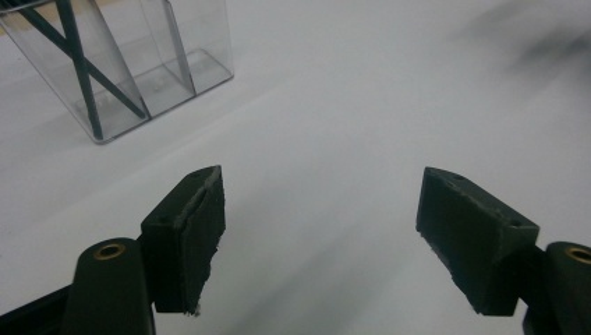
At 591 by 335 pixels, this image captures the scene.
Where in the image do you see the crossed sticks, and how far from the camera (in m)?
[81,66], 0.179 m

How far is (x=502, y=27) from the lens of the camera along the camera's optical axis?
1.136 ft

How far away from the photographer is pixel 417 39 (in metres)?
0.32

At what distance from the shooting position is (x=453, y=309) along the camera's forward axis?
175mm

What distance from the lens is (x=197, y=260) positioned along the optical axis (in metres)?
0.08

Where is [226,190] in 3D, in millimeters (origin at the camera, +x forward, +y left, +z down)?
(211, 48, 16)

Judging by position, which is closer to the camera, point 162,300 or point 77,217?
point 162,300

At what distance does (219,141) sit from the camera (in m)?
0.23

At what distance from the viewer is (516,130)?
0.26 metres

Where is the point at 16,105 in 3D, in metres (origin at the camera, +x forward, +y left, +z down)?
(0.245, 0.228, -0.051)

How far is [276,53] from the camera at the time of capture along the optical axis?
0.978 feet

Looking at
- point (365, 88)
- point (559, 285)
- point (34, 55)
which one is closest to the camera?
point (559, 285)

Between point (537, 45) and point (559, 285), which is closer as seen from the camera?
point (559, 285)

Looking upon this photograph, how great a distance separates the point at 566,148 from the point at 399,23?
0.672 feet

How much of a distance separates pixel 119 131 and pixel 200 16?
0.344 feet

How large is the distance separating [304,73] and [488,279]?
0.24 metres

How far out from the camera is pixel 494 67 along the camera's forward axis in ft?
1.00

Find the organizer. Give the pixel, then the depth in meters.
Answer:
(117, 66), 0.194 meters

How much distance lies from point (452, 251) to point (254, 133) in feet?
0.60
